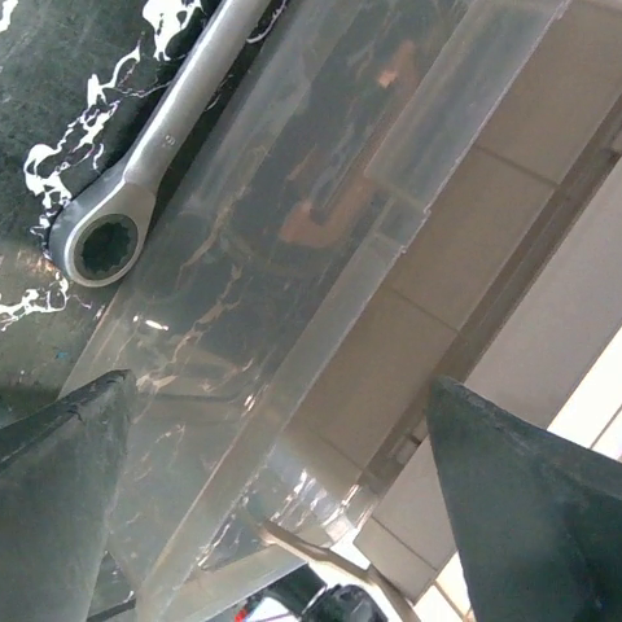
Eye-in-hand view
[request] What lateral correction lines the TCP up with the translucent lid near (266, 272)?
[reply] Left 0.5 cm.
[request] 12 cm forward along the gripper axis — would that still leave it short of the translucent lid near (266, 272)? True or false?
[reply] False.
